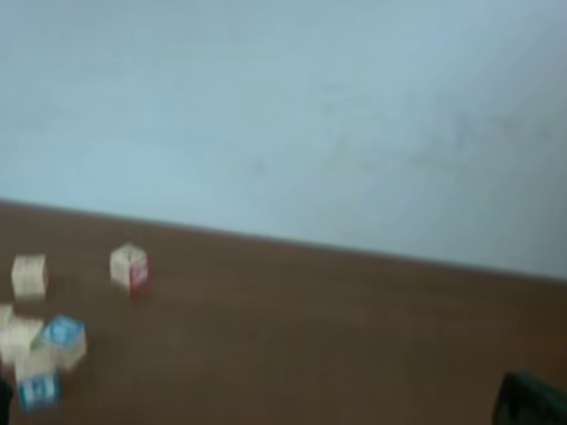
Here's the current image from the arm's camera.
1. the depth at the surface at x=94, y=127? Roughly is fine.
63 centimeters.
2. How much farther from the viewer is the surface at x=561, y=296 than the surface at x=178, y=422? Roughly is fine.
23 centimeters.
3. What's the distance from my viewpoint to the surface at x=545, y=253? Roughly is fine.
65 centimeters.
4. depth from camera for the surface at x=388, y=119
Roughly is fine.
59 centimeters.
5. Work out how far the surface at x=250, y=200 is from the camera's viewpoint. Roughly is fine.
66 centimeters.
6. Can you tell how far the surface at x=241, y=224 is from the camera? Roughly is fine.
68 centimeters.
